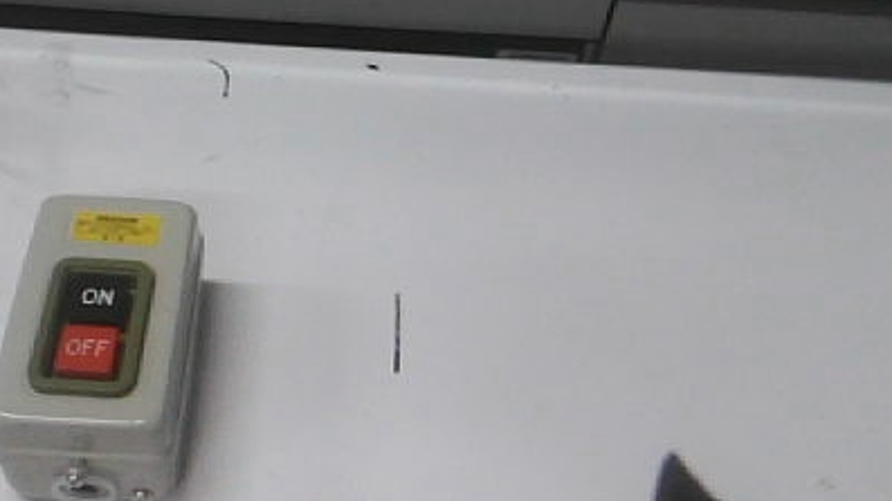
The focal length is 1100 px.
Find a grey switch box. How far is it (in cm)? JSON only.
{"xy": [88, 401], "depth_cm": 33.4}
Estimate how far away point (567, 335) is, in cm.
42.1
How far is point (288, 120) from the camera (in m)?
0.491
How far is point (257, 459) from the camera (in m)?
0.381
